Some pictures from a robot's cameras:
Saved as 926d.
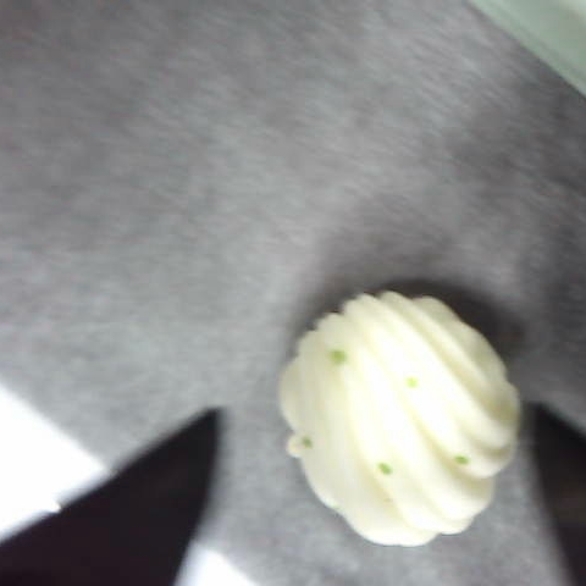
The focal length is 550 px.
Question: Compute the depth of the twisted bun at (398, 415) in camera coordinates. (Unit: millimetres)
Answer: 113

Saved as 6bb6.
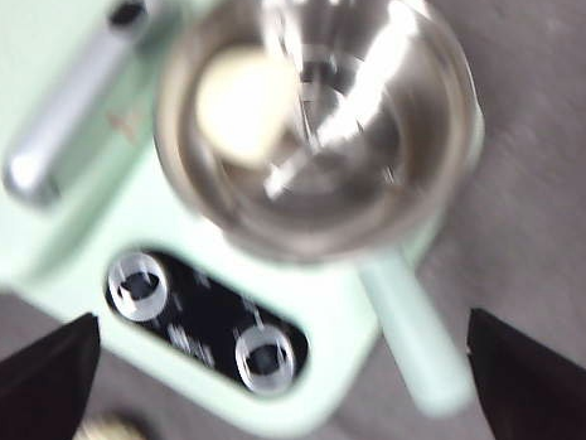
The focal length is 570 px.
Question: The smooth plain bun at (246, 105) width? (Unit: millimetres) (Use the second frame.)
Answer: 49

